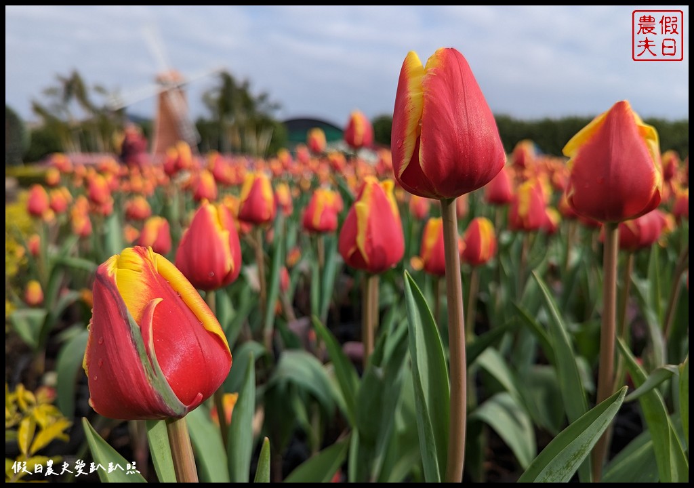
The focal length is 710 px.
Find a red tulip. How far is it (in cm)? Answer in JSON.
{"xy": [150, 340], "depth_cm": 27.2}
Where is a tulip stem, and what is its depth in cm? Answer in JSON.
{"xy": [455, 344], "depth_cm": 32.6}
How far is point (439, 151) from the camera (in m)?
0.311
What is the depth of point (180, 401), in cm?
28.2
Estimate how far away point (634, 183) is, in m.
0.389
